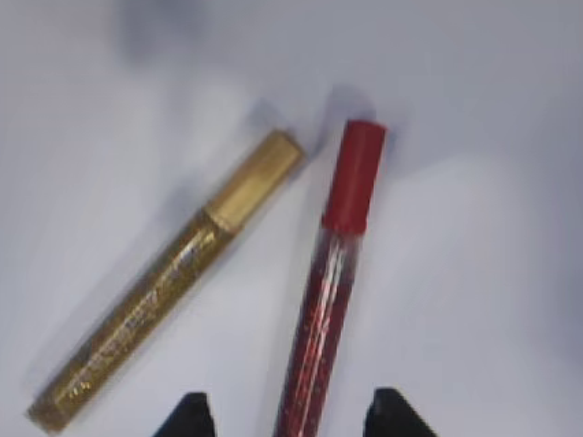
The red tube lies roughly 83 millimetres from the fingertips.
